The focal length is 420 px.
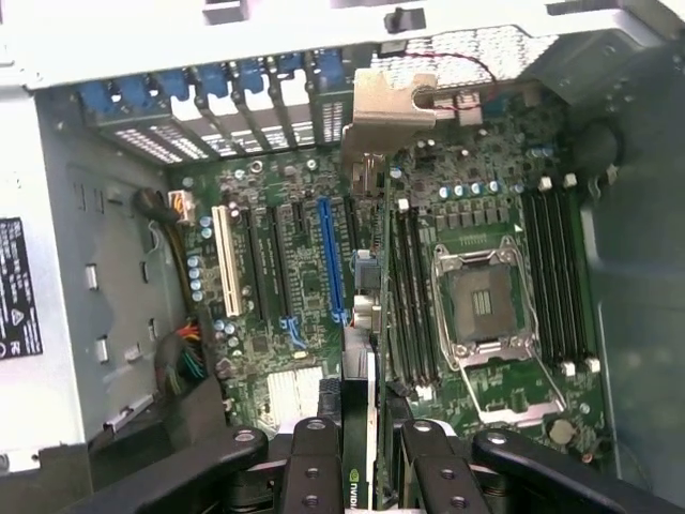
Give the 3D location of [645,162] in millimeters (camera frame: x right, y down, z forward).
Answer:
(195, -64, 267)

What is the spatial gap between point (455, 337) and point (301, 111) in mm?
209

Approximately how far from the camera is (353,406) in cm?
13.4

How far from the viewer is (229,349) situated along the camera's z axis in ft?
1.105

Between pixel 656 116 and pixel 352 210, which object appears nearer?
pixel 656 116

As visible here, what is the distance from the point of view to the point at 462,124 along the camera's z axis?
311 mm

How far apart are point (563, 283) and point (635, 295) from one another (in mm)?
53

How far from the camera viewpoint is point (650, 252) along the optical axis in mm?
276

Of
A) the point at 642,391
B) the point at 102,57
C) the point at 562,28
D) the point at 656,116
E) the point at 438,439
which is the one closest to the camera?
the point at 438,439

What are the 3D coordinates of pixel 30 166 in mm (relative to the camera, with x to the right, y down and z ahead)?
(-143, -44, 192)

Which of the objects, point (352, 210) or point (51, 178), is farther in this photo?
point (352, 210)

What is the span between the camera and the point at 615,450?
0.338m

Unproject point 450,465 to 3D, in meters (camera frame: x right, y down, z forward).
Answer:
(0.022, 0.042, 0.086)

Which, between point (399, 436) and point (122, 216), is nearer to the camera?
point (399, 436)

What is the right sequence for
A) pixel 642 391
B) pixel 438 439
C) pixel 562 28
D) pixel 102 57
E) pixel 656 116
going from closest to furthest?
1. pixel 438 439
2. pixel 102 57
3. pixel 562 28
4. pixel 656 116
5. pixel 642 391

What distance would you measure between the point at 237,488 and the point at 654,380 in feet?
1.015

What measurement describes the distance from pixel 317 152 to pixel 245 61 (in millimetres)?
129

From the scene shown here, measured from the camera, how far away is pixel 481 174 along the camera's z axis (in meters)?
0.341

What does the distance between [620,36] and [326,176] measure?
0.671 ft

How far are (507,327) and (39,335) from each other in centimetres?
31.2

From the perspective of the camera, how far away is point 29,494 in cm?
19.1

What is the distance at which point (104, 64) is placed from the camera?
186mm

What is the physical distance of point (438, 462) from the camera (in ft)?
0.286
